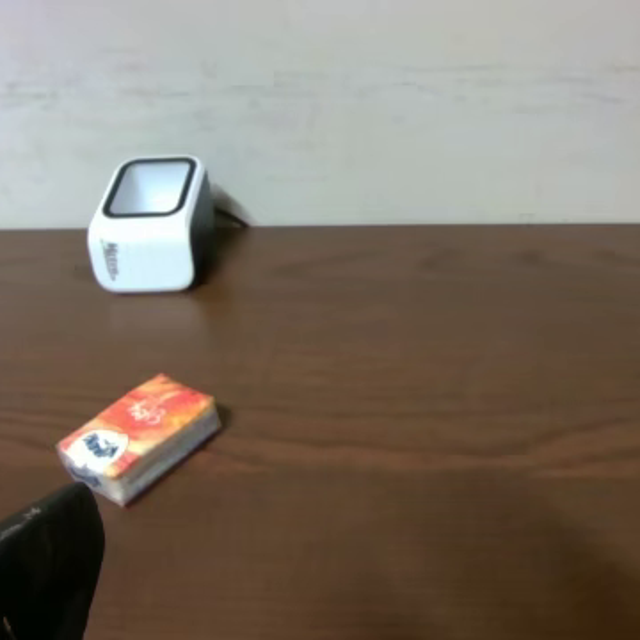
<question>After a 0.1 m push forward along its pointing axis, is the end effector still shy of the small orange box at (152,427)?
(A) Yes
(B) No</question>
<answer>(A)</answer>
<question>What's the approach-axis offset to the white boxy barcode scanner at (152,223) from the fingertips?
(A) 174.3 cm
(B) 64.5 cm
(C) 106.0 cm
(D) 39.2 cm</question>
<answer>(D)</answer>
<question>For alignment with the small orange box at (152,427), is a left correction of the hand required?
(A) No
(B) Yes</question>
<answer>(B)</answer>
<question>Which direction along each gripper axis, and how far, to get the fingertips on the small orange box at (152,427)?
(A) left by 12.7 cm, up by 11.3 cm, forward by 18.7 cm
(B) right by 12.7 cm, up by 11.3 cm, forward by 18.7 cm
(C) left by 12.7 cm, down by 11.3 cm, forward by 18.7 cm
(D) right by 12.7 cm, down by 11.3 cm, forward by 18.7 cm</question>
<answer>(C)</answer>
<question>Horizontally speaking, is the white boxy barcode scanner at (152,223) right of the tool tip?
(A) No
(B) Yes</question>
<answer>(A)</answer>
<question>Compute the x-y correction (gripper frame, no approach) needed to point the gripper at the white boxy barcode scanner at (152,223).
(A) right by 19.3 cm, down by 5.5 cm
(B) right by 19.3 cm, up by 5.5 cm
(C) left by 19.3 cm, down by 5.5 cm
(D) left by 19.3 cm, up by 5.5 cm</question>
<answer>(C)</answer>
